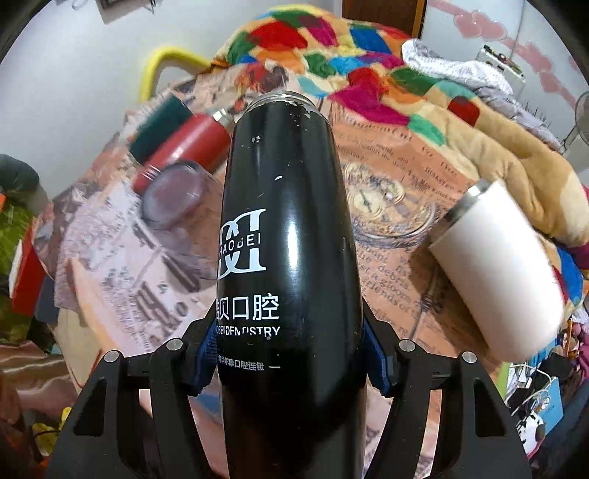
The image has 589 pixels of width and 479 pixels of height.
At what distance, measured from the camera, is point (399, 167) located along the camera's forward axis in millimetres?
299

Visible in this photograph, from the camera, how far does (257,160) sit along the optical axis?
0.276 ft

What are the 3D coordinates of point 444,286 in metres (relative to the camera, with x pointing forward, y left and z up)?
(0.174, -0.148, -0.040)

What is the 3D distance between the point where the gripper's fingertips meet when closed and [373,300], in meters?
0.089

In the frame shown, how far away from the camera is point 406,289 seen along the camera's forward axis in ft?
0.588

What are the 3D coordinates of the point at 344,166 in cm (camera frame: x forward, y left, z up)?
(23.1, -6.1, 8.3)

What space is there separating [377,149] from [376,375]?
343 millimetres

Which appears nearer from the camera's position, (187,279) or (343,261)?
(343,261)

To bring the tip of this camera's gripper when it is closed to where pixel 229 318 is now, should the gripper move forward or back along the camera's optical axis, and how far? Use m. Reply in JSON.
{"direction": "back", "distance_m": 0.056}

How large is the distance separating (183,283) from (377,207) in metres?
0.205

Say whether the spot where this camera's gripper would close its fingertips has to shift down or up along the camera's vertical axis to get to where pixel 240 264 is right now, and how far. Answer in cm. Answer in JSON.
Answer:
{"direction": "up", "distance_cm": 3.0}

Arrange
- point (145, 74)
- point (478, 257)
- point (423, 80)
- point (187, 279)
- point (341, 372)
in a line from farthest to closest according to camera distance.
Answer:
point (145, 74) > point (423, 80) > point (187, 279) > point (478, 257) > point (341, 372)

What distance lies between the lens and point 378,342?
0.068 m

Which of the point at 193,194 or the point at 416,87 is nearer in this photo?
the point at 193,194

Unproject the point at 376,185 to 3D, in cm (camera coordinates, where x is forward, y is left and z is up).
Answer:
(21.8, -9.3, 6.0)

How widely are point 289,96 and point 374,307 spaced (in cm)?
16.8

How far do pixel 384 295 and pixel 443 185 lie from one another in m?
0.236

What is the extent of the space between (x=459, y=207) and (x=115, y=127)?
54.48 inches

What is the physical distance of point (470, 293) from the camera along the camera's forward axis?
0.457 feet

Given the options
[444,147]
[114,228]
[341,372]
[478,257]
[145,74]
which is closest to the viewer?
[341,372]

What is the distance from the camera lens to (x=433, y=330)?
16.2 cm

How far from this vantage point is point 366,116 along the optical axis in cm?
36.9

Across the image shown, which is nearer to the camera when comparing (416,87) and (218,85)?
(416,87)

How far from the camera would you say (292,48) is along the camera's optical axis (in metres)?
0.442

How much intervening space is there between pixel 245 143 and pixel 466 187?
15.35 inches

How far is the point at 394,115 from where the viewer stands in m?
0.384

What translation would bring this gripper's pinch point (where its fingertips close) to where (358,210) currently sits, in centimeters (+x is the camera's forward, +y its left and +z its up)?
(8.2, -6.8, 6.8)
